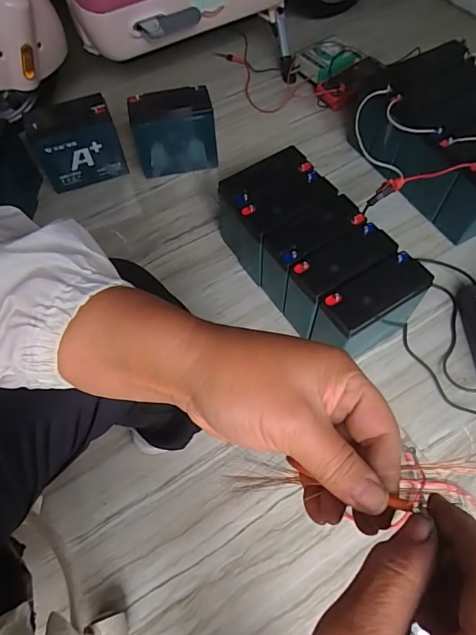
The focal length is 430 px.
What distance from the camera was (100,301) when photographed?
238mm

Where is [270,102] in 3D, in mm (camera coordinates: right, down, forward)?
(92, -611, 1213)

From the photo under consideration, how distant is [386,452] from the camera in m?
0.207

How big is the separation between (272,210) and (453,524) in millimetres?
651

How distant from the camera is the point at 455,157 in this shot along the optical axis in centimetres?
85.4

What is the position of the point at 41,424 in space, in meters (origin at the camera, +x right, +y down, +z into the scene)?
(-0.162, 0.088, 0.350)

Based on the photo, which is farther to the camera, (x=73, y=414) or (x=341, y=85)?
(x=341, y=85)

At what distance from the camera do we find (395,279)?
0.683m

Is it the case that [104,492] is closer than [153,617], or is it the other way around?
[153,617]

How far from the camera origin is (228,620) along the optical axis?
2.028ft

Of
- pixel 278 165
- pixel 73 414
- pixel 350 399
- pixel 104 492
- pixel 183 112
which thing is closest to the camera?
pixel 350 399

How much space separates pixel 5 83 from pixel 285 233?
0.711m

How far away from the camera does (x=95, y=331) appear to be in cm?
23.4

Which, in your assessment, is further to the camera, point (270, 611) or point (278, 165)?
point (278, 165)

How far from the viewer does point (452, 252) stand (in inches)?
36.20

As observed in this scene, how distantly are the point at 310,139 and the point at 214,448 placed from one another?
32.21 inches

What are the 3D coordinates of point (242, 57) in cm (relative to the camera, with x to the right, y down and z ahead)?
(1.5, -77.7, 127.7)

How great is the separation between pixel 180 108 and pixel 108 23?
0.232 metres

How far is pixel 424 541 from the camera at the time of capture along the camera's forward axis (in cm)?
17.4

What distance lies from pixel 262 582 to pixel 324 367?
22.22 inches

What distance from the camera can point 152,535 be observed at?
2.219 ft

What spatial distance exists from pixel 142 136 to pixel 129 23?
9.29 inches

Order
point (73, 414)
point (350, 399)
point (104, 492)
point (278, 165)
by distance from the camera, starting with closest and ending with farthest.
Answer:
point (350, 399)
point (73, 414)
point (104, 492)
point (278, 165)
